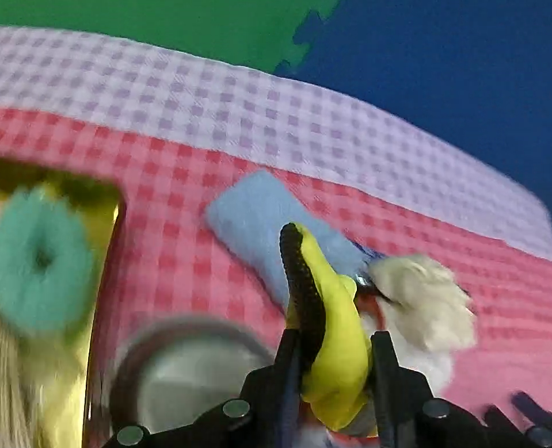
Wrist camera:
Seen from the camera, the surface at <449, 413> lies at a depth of 7cm.
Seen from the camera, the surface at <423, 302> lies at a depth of 22cm.
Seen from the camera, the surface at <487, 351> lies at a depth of 30cm.
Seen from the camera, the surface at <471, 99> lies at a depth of 42cm.
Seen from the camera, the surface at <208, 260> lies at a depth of 24cm.
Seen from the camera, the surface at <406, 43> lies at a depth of 36cm.
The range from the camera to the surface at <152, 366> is 16cm.
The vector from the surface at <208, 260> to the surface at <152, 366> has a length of 9cm.
